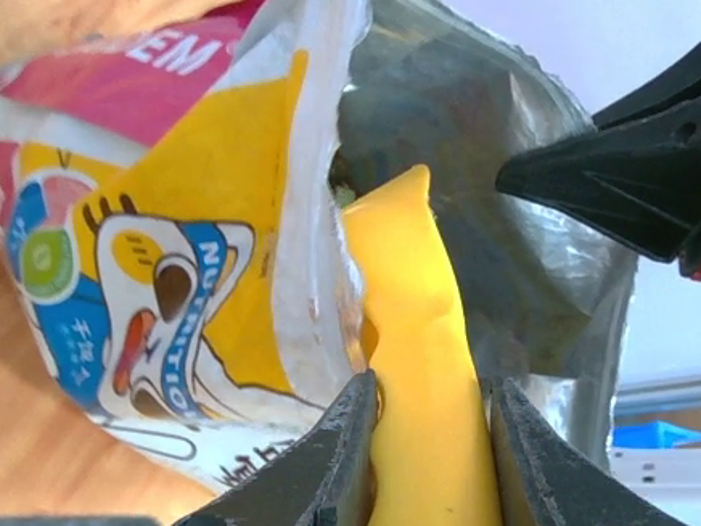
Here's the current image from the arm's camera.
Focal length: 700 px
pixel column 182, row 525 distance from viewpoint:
74 mm
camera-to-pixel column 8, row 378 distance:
383 mm
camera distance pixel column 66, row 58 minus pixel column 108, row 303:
71 mm
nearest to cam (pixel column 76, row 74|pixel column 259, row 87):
pixel column 259, row 87
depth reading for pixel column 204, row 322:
256 mm
